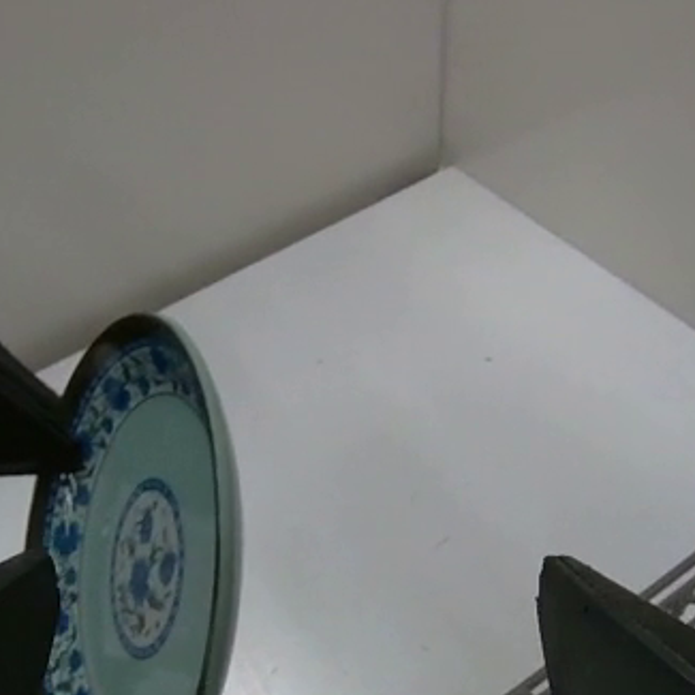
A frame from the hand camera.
Is the gripper currently to the right of the teal plate at [137, 576], so that it must move left? (yes/no) -> yes
Advance the TCP 3 inches along its approach direction: would it remain short of the teal plate at [137, 576]? (yes/no) -> no
